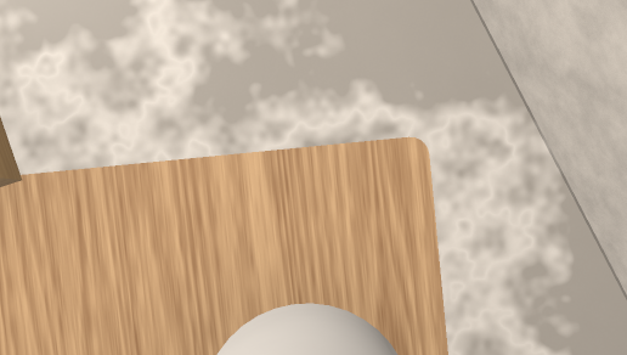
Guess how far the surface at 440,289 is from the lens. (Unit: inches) Approximately 8.5 in.
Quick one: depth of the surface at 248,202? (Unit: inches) It's roughly 8.7 in from the lens.
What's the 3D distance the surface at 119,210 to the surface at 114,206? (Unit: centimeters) Around 0.3 cm, point to point.
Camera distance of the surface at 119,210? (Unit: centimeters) Roughly 22.0 cm.
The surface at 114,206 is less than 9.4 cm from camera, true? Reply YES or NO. NO.
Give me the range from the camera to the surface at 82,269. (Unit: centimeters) 21.9 cm from the camera.
